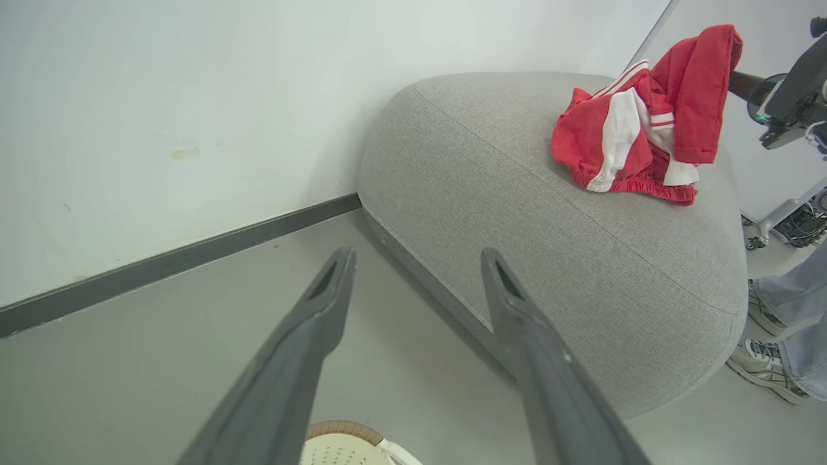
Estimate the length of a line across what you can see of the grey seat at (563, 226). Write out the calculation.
Real size ≈ 52.7 cm
Endpoints: (379, 113), (740, 335)
Apparent size = sqrt((740 - 379)^2 + (335 - 113)^2) = 424 px
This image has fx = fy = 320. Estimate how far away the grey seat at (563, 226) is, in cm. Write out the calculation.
Distance = focal length * real size / apparent size = 320 * 52.7 / 424 = 39.8 cm
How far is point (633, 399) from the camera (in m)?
0.364
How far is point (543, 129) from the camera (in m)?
0.415
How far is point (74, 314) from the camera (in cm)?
39.8
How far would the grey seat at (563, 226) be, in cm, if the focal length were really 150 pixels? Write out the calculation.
Distance = focal length * real size / apparent size = 150 * 52.7 / 424 = 18.6 cm
